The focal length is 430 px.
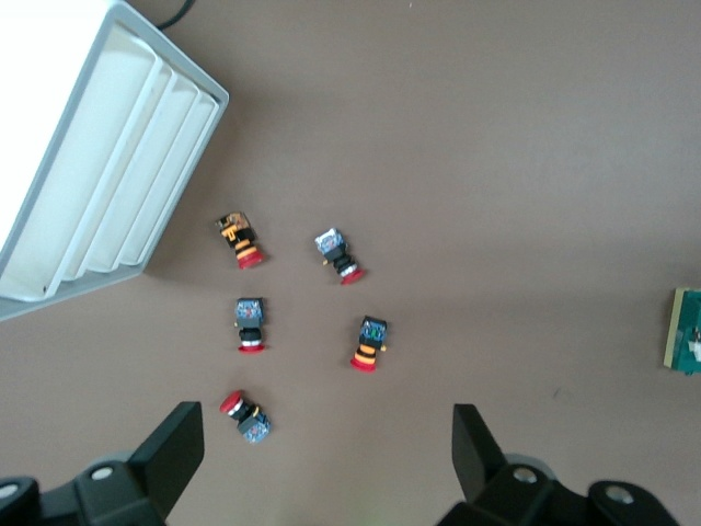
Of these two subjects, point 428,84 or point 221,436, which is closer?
point 428,84

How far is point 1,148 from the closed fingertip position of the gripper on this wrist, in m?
0.35

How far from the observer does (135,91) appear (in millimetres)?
386

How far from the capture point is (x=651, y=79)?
584mm

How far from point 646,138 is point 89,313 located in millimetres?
848

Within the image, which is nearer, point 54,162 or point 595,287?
point 54,162

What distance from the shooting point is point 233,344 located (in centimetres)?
63.7

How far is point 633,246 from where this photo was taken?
0.62 m

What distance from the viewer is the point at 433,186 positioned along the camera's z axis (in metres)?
0.60

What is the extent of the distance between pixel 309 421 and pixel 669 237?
60.3 cm

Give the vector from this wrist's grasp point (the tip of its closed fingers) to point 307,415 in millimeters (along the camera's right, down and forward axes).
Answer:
(-62, 166, 490)

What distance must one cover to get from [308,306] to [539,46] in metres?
0.48

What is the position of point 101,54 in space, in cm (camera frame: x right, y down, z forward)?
(-19.8, -16.8, 33.0)

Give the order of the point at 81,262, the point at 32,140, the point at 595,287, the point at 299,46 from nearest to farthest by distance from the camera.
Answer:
1. the point at 32,140
2. the point at 81,262
3. the point at 299,46
4. the point at 595,287

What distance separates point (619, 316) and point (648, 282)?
6.5cm

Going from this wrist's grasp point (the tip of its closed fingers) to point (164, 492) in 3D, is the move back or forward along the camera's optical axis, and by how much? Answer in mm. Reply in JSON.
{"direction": "back", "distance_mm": 41}

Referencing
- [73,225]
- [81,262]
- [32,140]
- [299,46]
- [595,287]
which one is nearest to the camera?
[32,140]

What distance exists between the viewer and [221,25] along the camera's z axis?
0.57 m

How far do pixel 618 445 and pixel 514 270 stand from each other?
0.33 metres

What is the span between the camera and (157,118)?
17.74 inches

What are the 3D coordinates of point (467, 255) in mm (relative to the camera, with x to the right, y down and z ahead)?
(165, -17, 618)

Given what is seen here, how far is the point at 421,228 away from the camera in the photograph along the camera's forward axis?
0.61 m

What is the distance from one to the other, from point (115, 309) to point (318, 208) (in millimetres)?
338

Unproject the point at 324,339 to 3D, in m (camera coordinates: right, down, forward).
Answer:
(-0.044, 0.107, 0.636)

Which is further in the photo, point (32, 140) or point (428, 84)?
point (428, 84)

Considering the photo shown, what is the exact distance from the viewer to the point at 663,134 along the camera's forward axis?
59.5 cm

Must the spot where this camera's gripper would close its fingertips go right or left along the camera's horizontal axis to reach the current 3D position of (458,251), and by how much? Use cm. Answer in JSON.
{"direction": "right", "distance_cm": 16.2}
